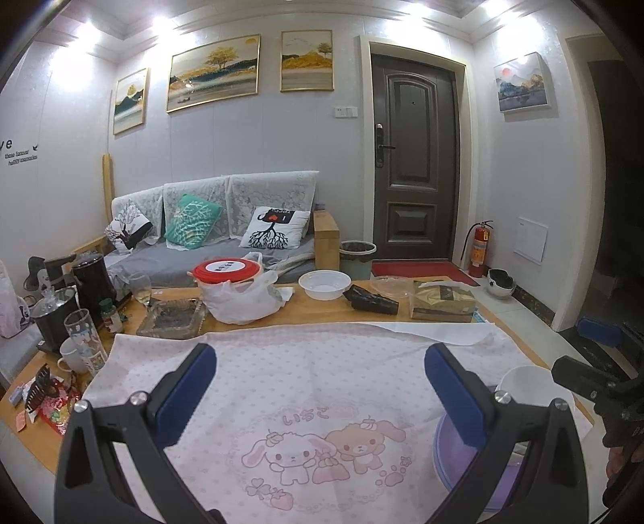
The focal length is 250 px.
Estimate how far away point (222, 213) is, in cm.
164.0
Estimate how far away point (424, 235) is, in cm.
217.6
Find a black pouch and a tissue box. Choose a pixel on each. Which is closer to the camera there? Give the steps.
Black pouch: at (374, 300), depth ~ 58.3 cm
Tissue box: at (443, 302), depth ~ 51.5 cm
Depths: 51.5 < 58.3
Answer: tissue box
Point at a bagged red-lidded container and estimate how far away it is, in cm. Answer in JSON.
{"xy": [228, 272], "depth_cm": 53.9}
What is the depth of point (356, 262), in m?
1.573
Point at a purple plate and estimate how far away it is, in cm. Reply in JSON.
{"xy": [455, 464], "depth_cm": 20.2}
